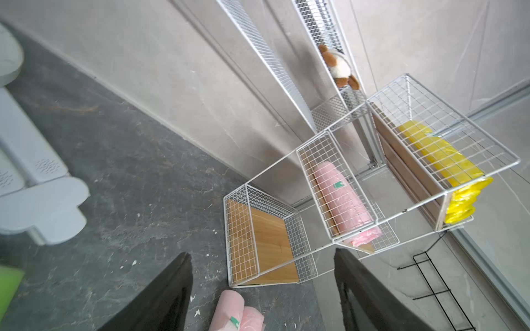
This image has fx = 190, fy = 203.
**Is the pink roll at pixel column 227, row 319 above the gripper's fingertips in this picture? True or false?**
False

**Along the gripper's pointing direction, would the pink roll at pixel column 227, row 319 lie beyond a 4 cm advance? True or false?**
True

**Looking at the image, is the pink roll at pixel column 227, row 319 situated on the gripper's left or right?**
Left

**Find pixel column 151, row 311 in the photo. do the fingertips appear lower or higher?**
Higher

